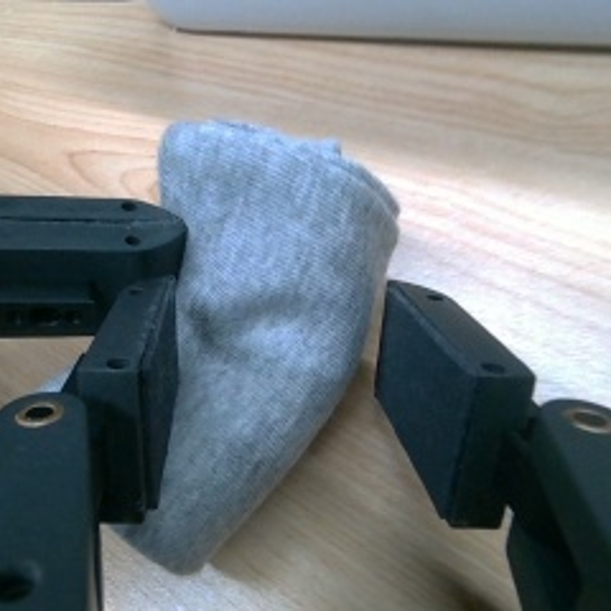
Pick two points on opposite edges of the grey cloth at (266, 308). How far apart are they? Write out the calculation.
Actual span: about 6.1 cm
Endpoints: (243, 522), (285, 135)
Apparent span = sqrt((285 - 243)^2 + (522 - 135)^2) = 389 px
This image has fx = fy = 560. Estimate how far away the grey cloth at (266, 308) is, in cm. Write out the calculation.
Depth = focal length * actual span / apparent span = 560 * 6.1 / 389 = 8.8 cm
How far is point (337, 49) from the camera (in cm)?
17.6
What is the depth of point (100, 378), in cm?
6.4
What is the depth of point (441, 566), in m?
0.093
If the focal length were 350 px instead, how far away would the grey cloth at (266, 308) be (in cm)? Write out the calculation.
Depth = focal length * actual span / apparent span = 350 * 6.1 / 389 = 5.5 cm
